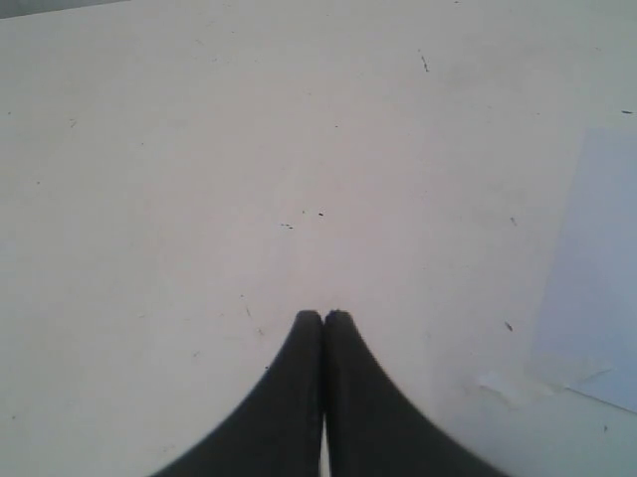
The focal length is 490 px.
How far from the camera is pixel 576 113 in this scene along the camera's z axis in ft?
1.228

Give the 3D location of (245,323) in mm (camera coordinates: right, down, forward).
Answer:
(-40, 60, 272)

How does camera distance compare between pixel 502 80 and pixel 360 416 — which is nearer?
pixel 360 416

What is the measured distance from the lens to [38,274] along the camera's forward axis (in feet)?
1.053

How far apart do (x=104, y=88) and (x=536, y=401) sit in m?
0.466

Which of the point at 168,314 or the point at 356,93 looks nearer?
the point at 168,314

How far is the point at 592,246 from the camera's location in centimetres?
28.2

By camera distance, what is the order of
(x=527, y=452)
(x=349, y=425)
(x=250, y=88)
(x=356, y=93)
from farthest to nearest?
(x=250, y=88) > (x=356, y=93) > (x=527, y=452) > (x=349, y=425)

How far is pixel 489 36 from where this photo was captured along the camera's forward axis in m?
0.477

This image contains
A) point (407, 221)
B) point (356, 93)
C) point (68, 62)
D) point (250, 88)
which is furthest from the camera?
point (68, 62)

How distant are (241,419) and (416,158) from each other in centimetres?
30.7

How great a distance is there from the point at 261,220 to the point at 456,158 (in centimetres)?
14.7

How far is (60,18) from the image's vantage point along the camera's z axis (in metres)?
0.656

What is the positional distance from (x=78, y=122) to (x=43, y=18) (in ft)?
1.024

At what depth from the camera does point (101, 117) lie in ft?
1.498

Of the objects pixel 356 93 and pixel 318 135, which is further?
pixel 356 93

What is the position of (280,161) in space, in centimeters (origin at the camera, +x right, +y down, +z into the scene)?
(-2.8, -4.2, 37.5)

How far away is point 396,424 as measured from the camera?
7.2 cm

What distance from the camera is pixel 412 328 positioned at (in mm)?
256

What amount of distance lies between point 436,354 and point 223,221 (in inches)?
6.54

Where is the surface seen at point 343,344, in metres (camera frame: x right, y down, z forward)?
(0.005, 0.025, 0.097)

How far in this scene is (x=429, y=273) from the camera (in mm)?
281

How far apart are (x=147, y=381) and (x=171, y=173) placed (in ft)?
0.575
